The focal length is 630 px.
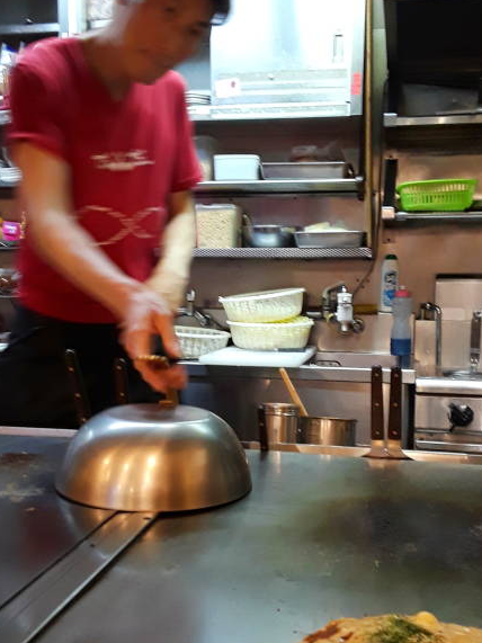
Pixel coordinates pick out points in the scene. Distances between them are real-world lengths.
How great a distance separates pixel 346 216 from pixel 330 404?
1041 mm

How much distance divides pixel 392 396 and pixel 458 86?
2.32 meters

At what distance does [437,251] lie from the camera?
3069 mm

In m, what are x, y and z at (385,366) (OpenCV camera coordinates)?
(0.65, 0.20, 2.81)

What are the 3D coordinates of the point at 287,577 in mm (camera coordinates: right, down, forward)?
(59, 322, 789)

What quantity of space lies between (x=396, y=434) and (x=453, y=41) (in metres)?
2.19

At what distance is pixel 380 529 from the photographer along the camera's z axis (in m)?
0.93

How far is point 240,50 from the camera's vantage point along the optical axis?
2.87m

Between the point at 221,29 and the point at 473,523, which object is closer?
the point at 473,523

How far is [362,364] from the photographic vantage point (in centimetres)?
297

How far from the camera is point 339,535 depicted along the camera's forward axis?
91 cm

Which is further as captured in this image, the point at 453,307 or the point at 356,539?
the point at 453,307

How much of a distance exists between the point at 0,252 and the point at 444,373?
2410 millimetres

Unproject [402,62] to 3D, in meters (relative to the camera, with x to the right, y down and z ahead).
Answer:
(0.73, -1.16, 2.84)

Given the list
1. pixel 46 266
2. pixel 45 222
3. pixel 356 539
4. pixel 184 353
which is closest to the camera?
pixel 356 539

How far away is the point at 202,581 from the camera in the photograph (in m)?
0.78

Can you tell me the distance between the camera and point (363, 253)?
111 inches

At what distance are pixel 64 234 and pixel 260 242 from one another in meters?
1.82

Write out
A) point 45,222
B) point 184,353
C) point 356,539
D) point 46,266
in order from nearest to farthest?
1. point 356,539
2. point 45,222
3. point 46,266
4. point 184,353

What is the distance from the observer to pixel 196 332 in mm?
2969

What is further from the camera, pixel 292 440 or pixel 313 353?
pixel 313 353

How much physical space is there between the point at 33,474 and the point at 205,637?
2.07 ft

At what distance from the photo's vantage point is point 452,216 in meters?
2.76
